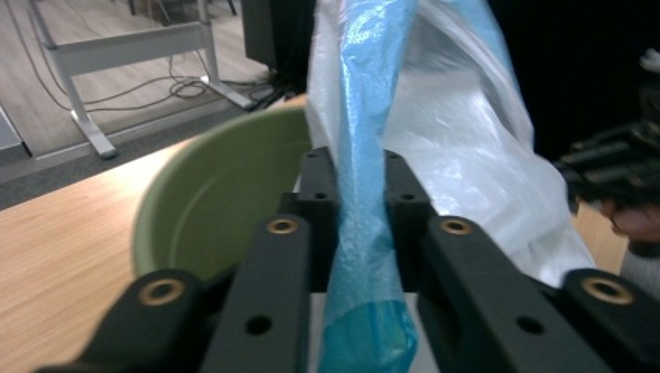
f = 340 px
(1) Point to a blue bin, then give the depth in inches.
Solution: No blue bin in view, so I can't say.
(2) Find the bin liner. Give the pixel, then the depth in inches.
Solution: <366, 233>, 3 inches
(3) Compute the norm of the vector from the point at <98, 181> to the point at <642, 237>. Round it.
Solution: 24 inches.
(4) Could you estimate how far the green bin near <209, 209> is from the camera? Round it.
Solution: 9 inches.
(5) At what distance from the camera does the point at <78, 80> appear? Round it.
Solution: 81 inches.
